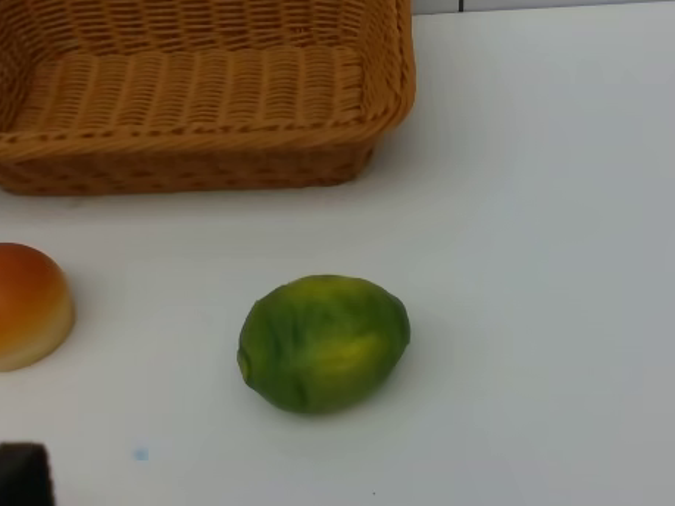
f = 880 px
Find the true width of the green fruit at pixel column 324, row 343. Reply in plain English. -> Maybe 7.9 cm.
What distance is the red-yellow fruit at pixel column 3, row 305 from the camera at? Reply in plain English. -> It's 43.8 cm away.
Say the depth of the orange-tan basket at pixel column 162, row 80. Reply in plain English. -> Estimated at 62.5 cm.
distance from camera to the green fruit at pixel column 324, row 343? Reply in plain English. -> 39.8 cm or so.
